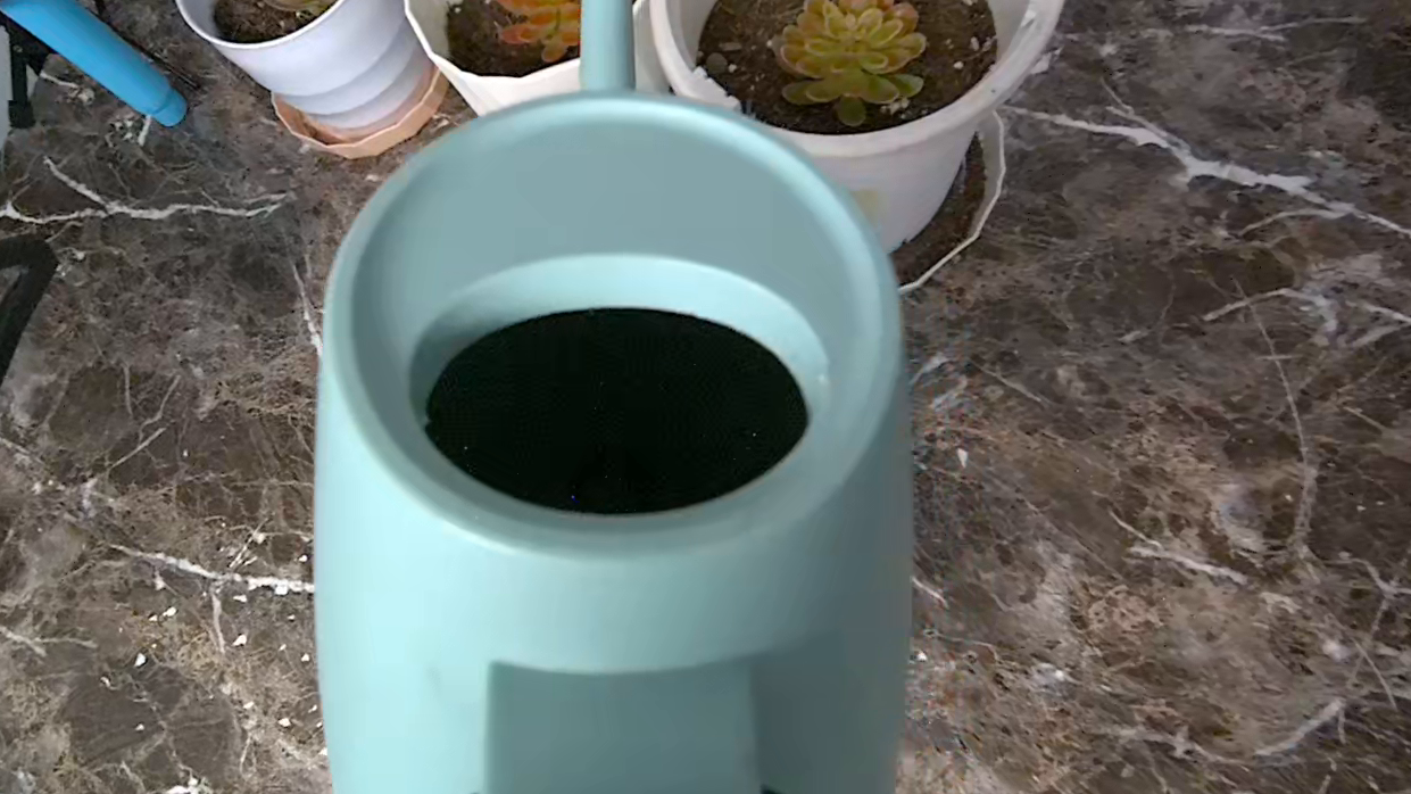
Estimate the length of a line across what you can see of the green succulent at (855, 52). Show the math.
Physical size ~ 6.1 cm
Opposite edges: (788, 73), (921, 33)
Size in the image = sqrt((921 - 788)**2 + (73 - 33)**2) = 139 px
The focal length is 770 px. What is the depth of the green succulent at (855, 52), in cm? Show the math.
Distance from the camera = focal length * physical size / size in the image = 770 * 6.1 / 139 = 33.8 cm
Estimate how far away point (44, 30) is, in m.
0.48
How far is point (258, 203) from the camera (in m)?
0.54
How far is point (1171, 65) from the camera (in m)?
0.43
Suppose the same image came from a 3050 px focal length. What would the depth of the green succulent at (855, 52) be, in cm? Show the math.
Distance from the camera = focal length * physical size / size in the image = 3050 * 6.1 / 139 = 133.8 cm
